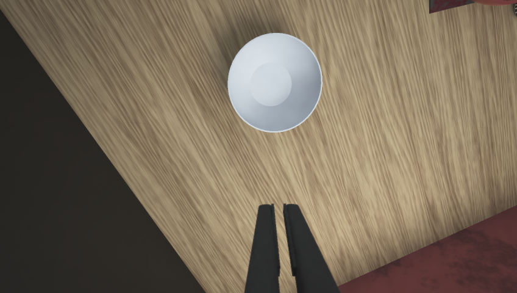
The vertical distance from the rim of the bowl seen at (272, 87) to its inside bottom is 0.040 metres.
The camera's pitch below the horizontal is 72°.
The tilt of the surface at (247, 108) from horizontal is 51°.
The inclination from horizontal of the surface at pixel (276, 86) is 0°.
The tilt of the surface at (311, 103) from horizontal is 64°.
